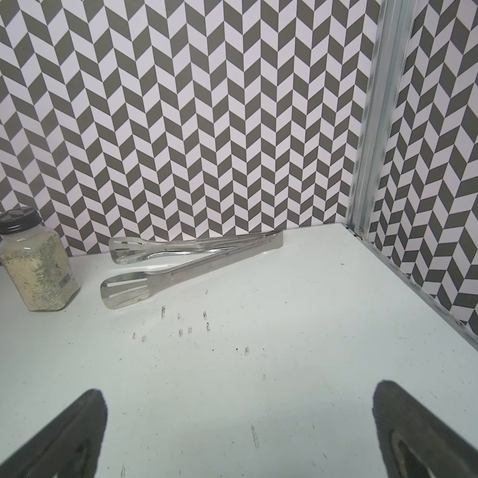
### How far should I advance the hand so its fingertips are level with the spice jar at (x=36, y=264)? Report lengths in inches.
Looks like 8.3in.

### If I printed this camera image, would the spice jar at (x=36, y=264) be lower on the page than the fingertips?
No.

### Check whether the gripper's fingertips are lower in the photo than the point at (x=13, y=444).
No.

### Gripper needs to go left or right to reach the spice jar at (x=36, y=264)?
Left for the spice jar at (x=36, y=264).

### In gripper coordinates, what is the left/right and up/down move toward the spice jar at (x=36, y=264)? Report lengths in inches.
Go 8.5in left and 2.9in down.

